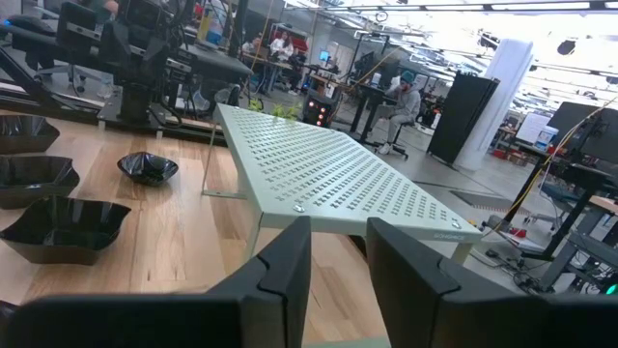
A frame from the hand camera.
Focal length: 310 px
**Estimate how far from the lens pixel (387, 174) is. [m] Number only.**
0.40

**Where along the depth axis is pixel (551, 30), counting from the camera? [m] Number only.**
4.42

**Depth to pixel (184, 317), please. [m] Number only.**
0.04

**I need to know: is pixel (141, 137) nearer the camera than pixel (260, 30) is?**
yes

**In this picture, how far from the camera is pixel (413, 52)? [m] Number only.**
5.00

**Not the pixel distance, the real one: how far is pixel (387, 174) from pixel (551, 30)? [m] Number only.**
5.63

**Is pixel (451, 173) more distant from the camera than 3 meters?**
yes

